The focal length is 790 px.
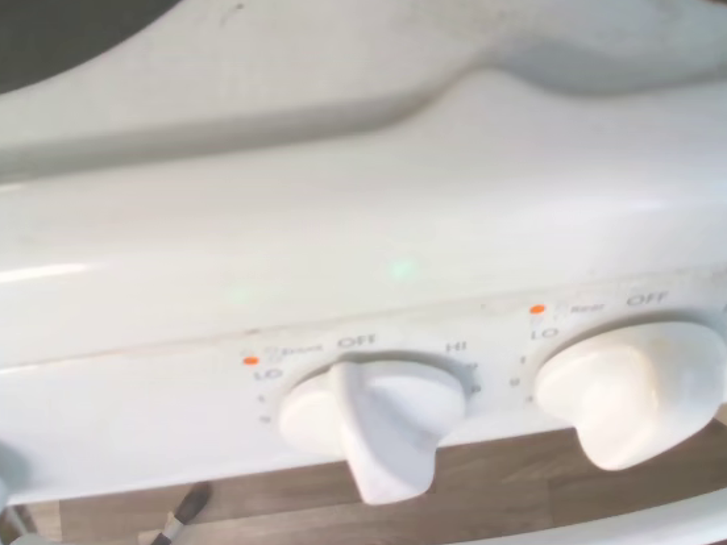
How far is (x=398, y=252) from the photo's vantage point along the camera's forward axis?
16.3 centimetres

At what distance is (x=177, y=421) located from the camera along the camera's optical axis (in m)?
0.215

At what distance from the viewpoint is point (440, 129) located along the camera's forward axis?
6.34 inches

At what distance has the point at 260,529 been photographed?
108.5cm

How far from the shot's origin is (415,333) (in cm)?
19.1

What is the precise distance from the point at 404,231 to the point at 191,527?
102.3cm

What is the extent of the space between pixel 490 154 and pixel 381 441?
0.077m

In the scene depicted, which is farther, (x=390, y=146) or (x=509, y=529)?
(x=509, y=529)

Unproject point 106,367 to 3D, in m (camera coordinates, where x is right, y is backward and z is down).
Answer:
(-0.060, -0.188, 0.022)

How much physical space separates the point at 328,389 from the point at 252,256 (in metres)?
0.047

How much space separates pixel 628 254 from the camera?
0.561ft

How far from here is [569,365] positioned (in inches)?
7.90

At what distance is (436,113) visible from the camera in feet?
0.532

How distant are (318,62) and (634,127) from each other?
0.223 ft

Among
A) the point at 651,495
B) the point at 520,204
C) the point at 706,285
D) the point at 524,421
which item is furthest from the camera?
the point at 651,495

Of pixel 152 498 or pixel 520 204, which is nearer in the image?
pixel 520 204

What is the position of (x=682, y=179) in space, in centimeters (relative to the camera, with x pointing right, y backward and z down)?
(6.5, -16.0, -1.9)

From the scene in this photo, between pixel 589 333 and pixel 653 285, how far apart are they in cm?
2.1

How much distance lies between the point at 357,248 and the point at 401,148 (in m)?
0.022

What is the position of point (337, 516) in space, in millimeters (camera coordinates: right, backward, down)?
(-35, -1086, 337)

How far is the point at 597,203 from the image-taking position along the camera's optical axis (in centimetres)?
16.1

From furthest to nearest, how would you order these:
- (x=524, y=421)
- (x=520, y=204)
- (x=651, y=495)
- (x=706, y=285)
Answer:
(x=651, y=495) → (x=524, y=421) → (x=706, y=285) → (x=520, y=204)

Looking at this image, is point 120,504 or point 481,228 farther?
point 120,504
